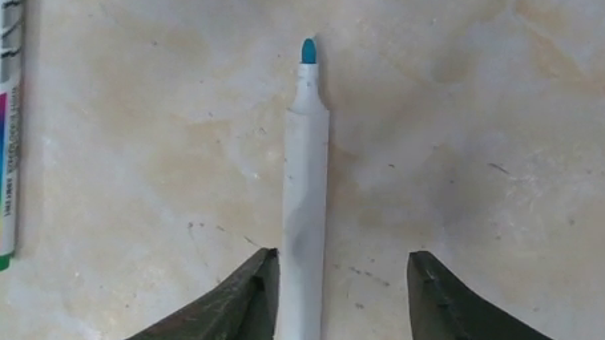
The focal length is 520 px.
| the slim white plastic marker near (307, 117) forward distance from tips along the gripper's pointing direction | 35 mm |
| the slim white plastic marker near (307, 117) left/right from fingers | 11 mm to the left |
